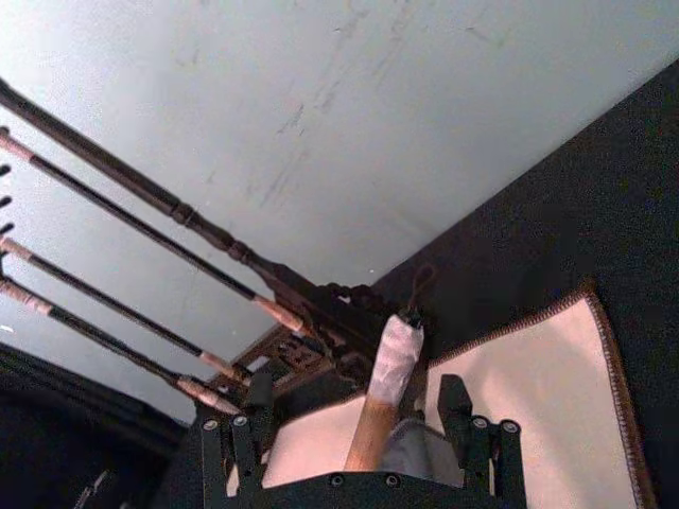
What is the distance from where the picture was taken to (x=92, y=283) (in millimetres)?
676

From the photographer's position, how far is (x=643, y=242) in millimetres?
214

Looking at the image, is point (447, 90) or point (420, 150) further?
point (420, 150)

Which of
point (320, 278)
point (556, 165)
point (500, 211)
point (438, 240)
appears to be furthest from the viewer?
point (320, 278)

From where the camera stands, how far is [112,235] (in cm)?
57.1

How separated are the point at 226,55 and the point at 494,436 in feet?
1.121

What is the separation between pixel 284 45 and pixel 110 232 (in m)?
0.381

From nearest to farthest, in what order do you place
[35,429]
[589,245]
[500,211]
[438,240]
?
[589,245] < [500,211] < [438,240] < [35,429]

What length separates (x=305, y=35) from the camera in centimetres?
32.0

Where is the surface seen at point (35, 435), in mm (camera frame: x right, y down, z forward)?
(-666, 399, 914)

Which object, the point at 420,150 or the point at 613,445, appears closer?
the point at 613,445

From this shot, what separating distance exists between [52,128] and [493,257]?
0.302 m

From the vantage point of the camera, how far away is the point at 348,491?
9.7 centimetres

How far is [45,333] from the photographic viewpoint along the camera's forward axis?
861mm

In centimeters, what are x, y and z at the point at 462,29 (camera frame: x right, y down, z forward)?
(8.8, -15.9, 29.1)

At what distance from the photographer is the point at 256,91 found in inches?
14.32

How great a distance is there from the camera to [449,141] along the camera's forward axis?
0.352m

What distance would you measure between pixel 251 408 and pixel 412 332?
63 mm

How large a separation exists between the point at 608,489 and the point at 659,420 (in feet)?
0.111

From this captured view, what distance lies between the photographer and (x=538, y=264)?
273mm

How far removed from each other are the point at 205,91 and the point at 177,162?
0.098 meters

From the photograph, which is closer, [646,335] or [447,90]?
[646,335]

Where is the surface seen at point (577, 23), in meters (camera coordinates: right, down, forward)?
(0.158, -0.152, 0.272)
